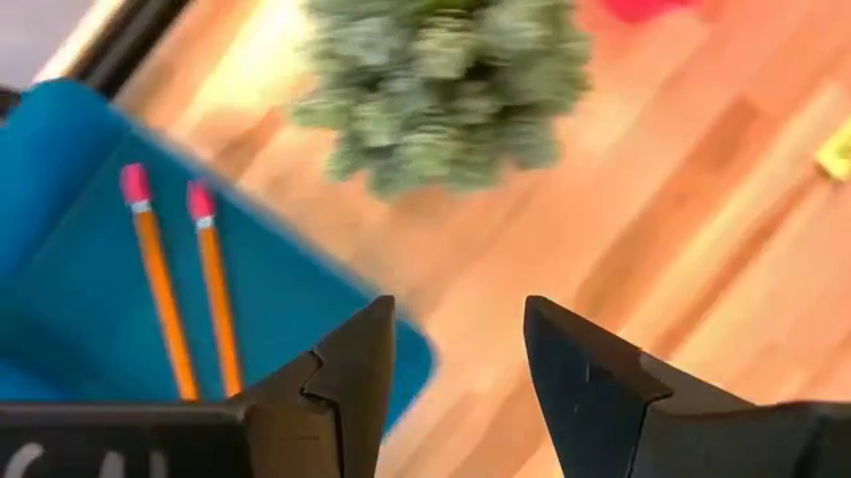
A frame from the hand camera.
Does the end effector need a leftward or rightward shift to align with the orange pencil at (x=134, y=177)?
Left, judging by the image.
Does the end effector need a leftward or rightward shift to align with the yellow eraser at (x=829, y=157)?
Right, judging by the image.
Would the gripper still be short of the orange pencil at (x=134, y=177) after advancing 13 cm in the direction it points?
Yes
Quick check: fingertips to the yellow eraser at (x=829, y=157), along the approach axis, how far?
The yellow eraser at (x=829, y=157): 20.3 cm.
